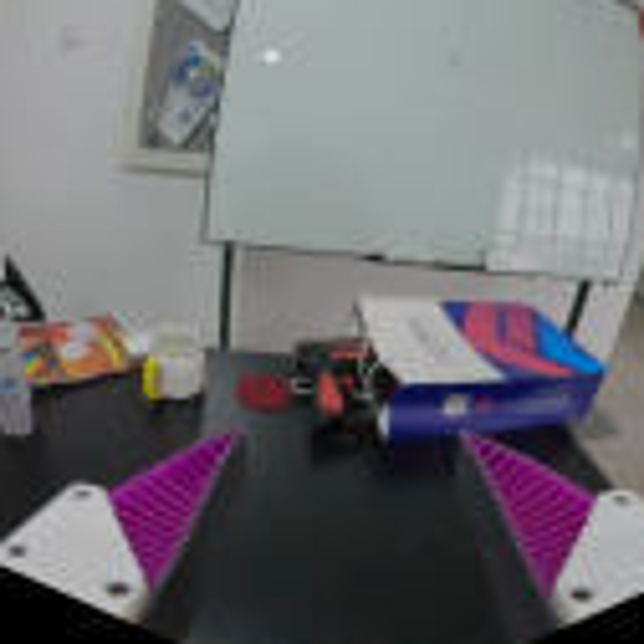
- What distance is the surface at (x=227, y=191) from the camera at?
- 962 mm.
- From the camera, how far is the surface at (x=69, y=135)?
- 1239 mm.
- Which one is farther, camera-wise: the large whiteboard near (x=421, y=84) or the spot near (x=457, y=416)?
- The large whiteboard.
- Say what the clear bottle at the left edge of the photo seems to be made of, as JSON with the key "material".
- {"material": "plastic"}
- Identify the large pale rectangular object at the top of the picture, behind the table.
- It is a whiteboard.
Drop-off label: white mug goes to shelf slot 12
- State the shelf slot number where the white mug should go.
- The white mug should go to shelf slot 12.
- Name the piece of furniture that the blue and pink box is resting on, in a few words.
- A black table.
